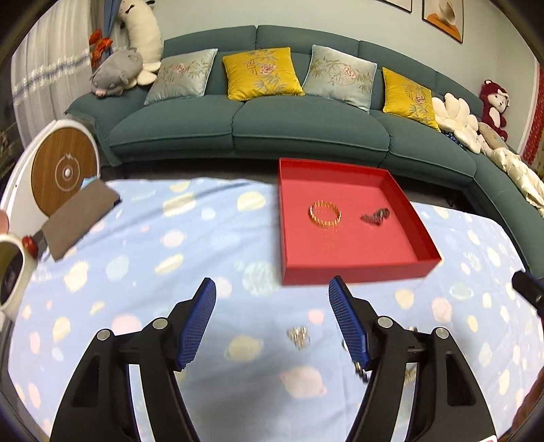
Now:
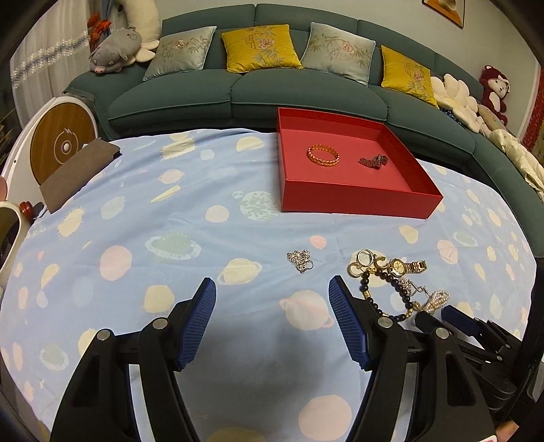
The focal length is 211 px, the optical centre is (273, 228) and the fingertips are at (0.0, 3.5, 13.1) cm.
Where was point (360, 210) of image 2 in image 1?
[358, 279]
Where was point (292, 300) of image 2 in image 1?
[291, 374]
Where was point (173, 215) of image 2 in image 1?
[178, 288]
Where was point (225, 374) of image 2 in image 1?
[235, 427]
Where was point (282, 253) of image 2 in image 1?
[282, 331]
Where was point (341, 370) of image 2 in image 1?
[333, 427]
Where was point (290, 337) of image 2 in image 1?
[288, 403]
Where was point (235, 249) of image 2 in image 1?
[238, 325]
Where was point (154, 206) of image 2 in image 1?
[158, 278]
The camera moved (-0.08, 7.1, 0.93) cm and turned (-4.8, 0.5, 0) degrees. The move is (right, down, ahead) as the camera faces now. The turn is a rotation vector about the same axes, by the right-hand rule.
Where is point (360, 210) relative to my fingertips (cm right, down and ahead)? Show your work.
Match in image 1: (358, 279)
Lens distortion: too large to triangulate
Depth by eye ≈ 25.3 cm
Right of the camera ≈ 11.2 cm
Down from the camera ≈ -2.3 cm
Offset = (right, down, depth) − fingertips = (11.2, -2.3, 25.3) − (0.0, 3.5, 13.1) = (11.2, -5.8, 12.2) cm
If I closed now, would that point be between the fingertips? no
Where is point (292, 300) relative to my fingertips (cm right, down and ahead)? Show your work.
Match in image 1: (291, 374)
Lens distortion: too large to triangulate
Depth by eye ≈ 18.8 cm
Right of the camera ≈ 1.8 cm
Down from the camera ≈ 6.7 cm
Offset = (right, down, depth) − fingertips = (1.8, 6.7, 18.8) − (0.0, 3.5, 13.1) = (1.8, 3.2, 5.7) cm
If I closed now, would that point be between the fingertips? no
